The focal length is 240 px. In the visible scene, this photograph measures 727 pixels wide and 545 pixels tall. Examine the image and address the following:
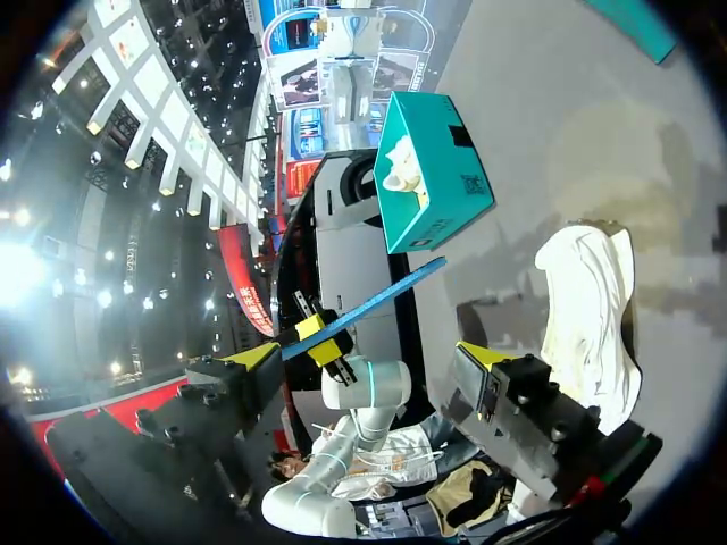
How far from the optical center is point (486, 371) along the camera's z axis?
0.076 m

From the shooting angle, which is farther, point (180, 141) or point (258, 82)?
point (258, 82)

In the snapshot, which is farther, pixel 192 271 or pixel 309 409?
pixel 192 271

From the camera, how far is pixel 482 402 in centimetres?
7.5

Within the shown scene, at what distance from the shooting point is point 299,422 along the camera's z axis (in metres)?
2.396

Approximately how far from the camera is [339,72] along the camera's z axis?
476.3cm

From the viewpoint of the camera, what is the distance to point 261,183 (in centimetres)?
670.8

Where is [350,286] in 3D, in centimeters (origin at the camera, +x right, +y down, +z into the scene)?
(-20.0, 27.4, 264.4)

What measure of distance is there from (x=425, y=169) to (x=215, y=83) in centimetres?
794.2

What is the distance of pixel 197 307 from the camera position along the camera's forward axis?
4.922m

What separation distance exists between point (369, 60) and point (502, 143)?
622.0 centimetres

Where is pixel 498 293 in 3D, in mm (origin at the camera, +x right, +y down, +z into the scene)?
(258, 63, 429)

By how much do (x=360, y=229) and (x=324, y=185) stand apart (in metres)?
0.732

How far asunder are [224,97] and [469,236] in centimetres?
805.7

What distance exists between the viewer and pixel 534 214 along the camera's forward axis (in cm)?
30.4

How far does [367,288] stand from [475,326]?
2167 millimetres

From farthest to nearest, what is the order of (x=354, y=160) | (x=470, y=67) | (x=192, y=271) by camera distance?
(x=192, y=271) → (x=354, y=160) → (x=470, y=67)

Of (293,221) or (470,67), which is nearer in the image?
(470,67)

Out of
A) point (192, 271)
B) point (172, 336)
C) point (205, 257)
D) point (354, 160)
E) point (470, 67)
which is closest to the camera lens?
point (470, 67)

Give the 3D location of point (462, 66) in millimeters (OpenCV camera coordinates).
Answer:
(202, -419, 360)

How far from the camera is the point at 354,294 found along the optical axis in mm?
2632

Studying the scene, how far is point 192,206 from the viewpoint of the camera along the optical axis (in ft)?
16.040

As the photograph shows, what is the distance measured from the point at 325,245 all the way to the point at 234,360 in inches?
104.81
